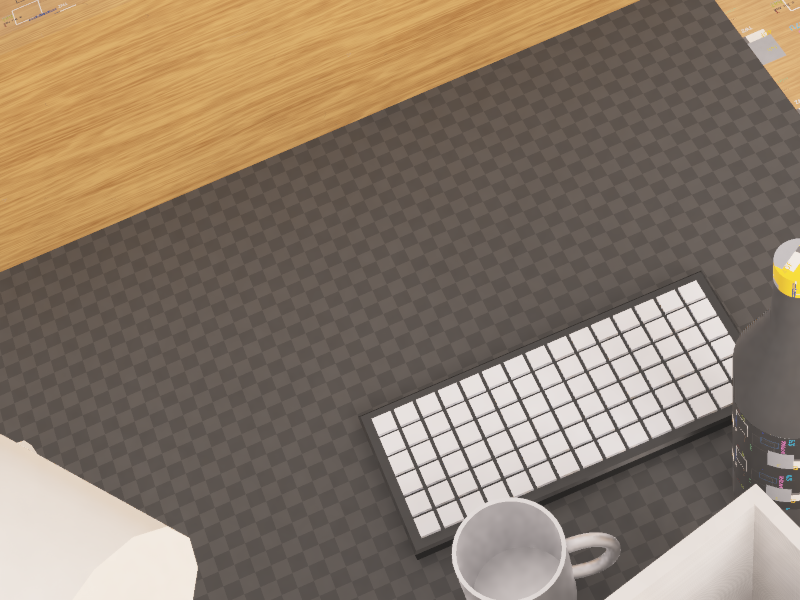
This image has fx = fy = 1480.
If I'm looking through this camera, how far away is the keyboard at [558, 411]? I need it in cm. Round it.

~114cm

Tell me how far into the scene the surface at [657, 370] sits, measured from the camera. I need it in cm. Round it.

~115cm

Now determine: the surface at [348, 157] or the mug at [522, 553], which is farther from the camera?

the surface at [348, 157]

